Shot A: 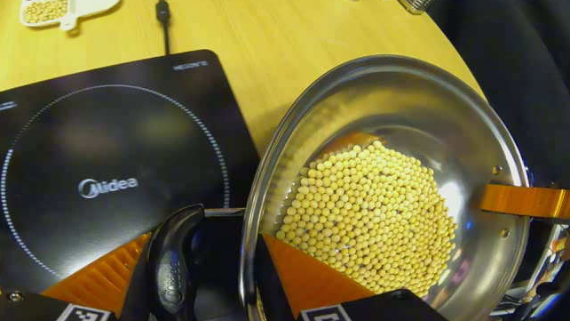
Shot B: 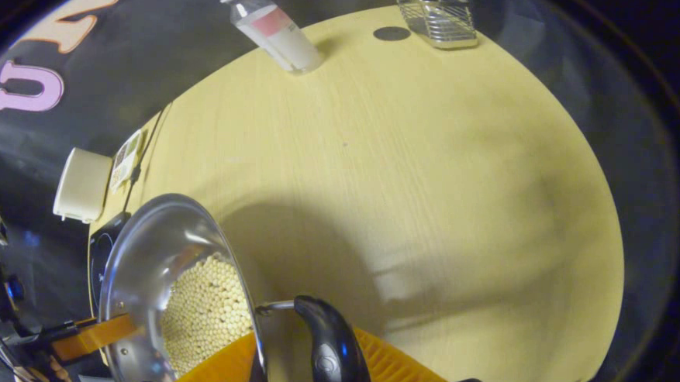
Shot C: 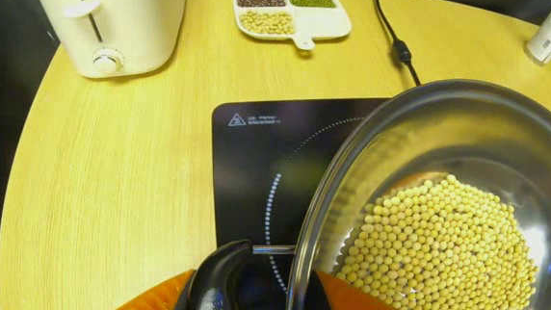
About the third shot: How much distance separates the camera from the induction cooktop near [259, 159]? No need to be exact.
228 mm
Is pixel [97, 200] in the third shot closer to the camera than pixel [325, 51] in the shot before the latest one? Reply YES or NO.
YES
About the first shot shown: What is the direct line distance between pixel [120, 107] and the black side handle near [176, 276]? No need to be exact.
177 mm
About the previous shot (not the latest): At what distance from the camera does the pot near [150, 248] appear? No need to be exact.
198 mm
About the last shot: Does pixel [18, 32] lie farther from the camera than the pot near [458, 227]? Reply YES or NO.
YES
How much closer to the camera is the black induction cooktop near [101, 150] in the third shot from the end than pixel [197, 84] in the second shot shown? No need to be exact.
287 mm
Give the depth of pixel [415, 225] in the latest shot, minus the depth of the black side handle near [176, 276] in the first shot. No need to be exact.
87 mm
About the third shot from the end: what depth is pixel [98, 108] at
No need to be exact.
198 mm
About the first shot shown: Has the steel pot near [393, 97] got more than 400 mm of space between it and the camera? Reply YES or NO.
NO
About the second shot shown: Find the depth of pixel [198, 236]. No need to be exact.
201 mm
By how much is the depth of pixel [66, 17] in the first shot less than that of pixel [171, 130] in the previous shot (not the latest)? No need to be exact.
201 mm
